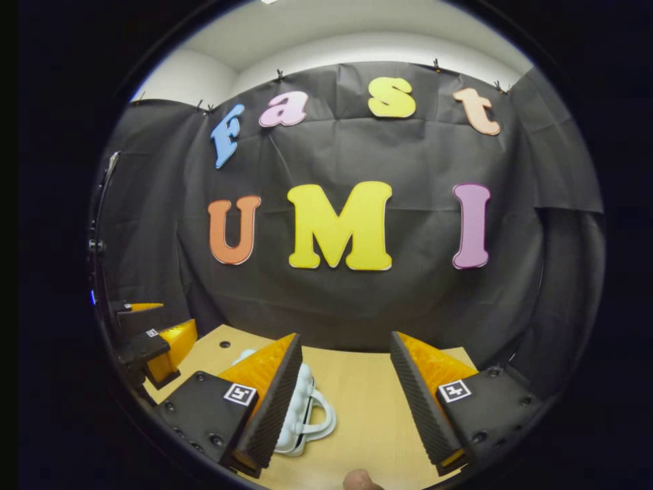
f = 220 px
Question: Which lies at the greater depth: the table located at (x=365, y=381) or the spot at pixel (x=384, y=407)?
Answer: the table located at (x=365, y=381)

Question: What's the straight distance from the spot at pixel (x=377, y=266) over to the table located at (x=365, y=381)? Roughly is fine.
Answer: 45 cm

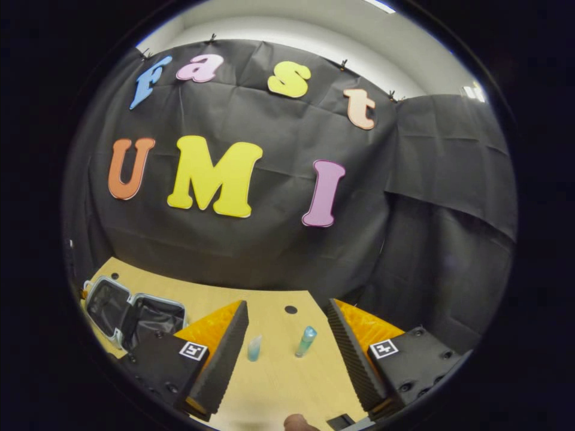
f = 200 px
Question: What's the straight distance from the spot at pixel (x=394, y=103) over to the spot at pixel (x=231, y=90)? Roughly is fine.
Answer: 98 cm

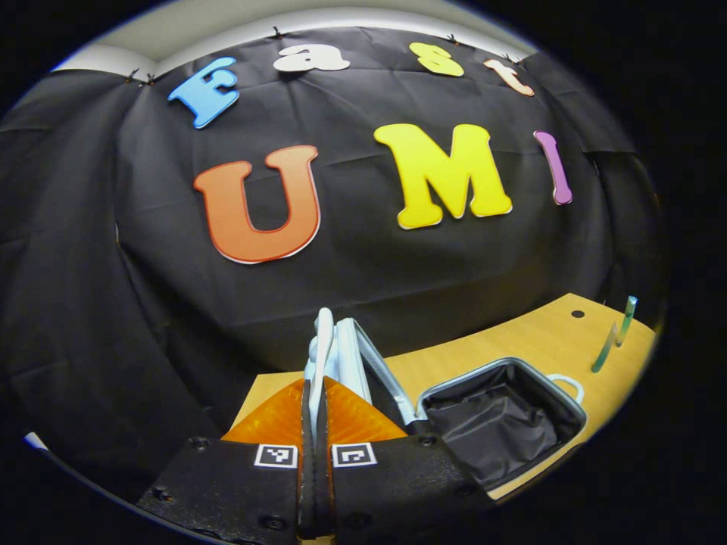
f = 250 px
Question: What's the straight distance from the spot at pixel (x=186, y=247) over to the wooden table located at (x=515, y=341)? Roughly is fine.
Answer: 86 cm

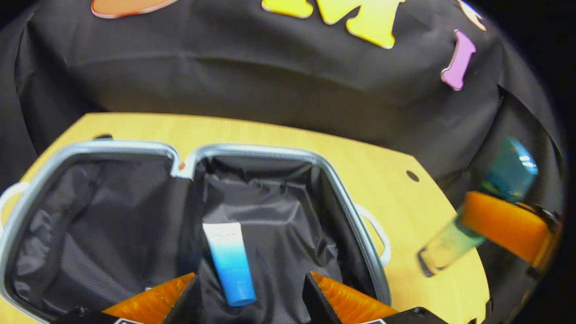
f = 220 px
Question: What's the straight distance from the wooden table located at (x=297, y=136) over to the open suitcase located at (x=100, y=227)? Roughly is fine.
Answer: 48 cm

